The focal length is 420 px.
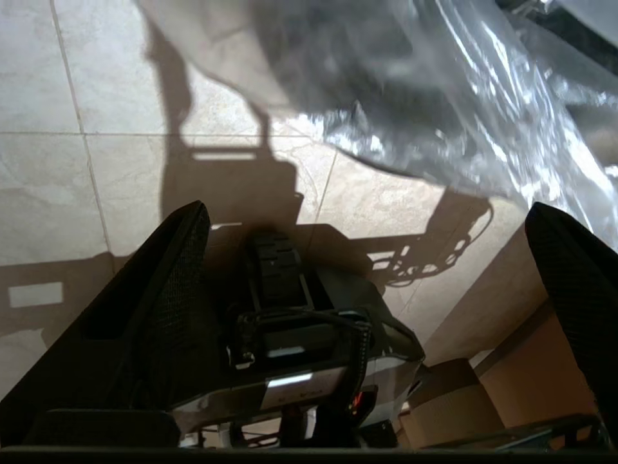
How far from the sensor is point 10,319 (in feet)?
2.180

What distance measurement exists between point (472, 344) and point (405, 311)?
48.0 centimetres

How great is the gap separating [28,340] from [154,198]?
0.383 metres

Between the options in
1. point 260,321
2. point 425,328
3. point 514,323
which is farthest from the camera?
point 514,323

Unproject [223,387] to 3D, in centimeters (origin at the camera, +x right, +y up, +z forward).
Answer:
(-9.6, -17.1, 45.9)

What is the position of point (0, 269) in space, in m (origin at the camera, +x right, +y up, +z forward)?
(-0.425, -0.052, 0.585)

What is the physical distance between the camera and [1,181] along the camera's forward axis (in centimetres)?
48.9

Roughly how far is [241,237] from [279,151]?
0.553 ft

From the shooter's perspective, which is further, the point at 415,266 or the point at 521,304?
the point at 521,304

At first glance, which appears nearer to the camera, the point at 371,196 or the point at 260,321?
the point at 260,321

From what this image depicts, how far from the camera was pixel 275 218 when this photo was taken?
0.656 metres

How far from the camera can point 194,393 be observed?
18.09 inches

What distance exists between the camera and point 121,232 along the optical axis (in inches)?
23.30

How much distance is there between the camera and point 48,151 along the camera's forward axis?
0.476m

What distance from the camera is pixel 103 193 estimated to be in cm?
53.7

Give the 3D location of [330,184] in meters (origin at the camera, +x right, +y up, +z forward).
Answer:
(0.030, 0.072, 0.633)

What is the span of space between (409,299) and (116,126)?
2.424 feet

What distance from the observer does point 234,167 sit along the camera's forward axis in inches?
22.05

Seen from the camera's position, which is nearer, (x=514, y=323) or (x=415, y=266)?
(x=415, y=266)

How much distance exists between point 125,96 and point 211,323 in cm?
29.0

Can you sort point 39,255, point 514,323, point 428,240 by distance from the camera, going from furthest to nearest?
1. point 514,323
2. point 428,240
3. point 39,255

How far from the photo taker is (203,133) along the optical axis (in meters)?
0.510

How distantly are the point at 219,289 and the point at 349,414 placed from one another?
10.35 inches
